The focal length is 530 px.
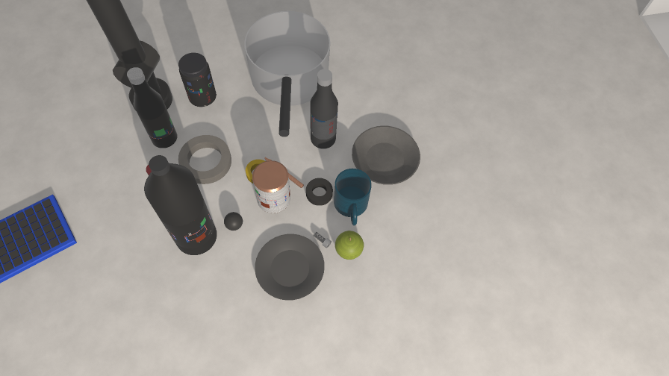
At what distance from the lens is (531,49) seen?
4.631 ft

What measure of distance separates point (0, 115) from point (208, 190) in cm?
54.5

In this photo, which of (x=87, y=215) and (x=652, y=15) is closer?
(x=87, y=215)

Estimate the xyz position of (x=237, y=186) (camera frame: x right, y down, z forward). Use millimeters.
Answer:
(-217, -3, 1197)

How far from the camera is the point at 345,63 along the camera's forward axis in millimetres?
1370

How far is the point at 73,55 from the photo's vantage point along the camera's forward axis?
135.2 centimetres

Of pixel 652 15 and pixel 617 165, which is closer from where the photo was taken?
pixel 617 165

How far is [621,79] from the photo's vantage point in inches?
54.14

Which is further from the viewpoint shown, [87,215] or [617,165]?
[617,165]

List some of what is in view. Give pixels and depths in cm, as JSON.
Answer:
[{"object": "ball", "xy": [233, 221], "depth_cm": 111.7}, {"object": "jar", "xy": [197, 79], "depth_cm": 119.8}, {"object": "bottle", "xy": [180, 206], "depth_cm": 92.0}]

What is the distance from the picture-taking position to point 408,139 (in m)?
1.245

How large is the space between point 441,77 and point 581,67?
372 mm

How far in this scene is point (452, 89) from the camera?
134.2 cm

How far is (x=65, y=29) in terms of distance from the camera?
1391 mm

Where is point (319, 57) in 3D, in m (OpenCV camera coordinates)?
(-0.037, -0.336, 1.371)

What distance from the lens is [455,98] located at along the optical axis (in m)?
1.329

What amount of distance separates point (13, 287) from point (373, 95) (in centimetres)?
89.7

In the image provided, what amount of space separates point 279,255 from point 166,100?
469 millimetres
